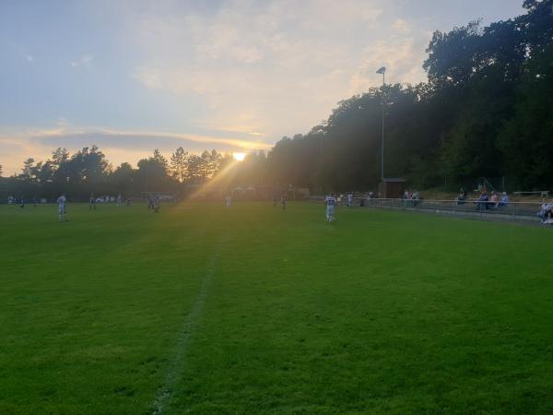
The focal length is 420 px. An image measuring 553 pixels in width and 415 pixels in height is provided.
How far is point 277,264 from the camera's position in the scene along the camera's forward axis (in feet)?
36.1

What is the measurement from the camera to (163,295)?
778cm

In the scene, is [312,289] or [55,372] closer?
[55,372]

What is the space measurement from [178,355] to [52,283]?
536cm

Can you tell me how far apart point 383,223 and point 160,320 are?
1993cm

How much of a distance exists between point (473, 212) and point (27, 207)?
64.8 m

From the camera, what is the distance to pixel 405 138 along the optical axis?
69.9 m

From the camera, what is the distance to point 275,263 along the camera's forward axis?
1116cm

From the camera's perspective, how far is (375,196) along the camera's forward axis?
201 ft

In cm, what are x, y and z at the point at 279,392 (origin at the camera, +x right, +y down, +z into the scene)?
(3, 175, 401)

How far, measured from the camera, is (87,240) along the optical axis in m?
17.2

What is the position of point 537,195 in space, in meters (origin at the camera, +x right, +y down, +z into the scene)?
(21.44, -0.95, 34.78)

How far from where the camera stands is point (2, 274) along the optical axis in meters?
10.1

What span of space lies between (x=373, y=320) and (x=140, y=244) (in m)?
11.3

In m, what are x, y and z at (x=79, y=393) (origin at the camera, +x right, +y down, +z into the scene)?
(-1.87, 1.77, 4.04)

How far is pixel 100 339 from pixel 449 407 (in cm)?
415

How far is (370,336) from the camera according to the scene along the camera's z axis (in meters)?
5.46

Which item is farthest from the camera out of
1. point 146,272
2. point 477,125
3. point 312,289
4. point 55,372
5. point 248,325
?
point 477,125

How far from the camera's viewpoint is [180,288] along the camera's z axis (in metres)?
8.41

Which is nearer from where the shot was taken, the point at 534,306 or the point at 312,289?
the point at 534,306

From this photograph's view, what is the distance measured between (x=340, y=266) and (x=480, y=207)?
2103cm

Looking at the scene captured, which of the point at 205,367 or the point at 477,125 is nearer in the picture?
the point at 205,367

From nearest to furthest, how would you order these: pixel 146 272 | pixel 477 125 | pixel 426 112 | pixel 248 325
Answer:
pixel 248 325 < pixel 146 272 < pixel 477 125 < pixel 426 112
